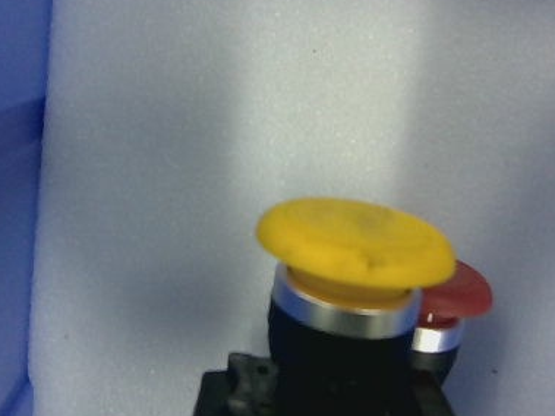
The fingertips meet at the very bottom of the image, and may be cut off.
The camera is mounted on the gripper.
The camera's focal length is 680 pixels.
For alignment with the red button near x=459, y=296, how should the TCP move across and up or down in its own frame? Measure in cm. right by 3.8 centimeters, up by 2.2 centimeters
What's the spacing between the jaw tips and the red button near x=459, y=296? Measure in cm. 4.7 centimeters
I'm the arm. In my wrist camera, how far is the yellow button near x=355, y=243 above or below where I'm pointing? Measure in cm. up by 4.2 centimeters
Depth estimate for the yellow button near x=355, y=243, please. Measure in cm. 14.5 centimeters
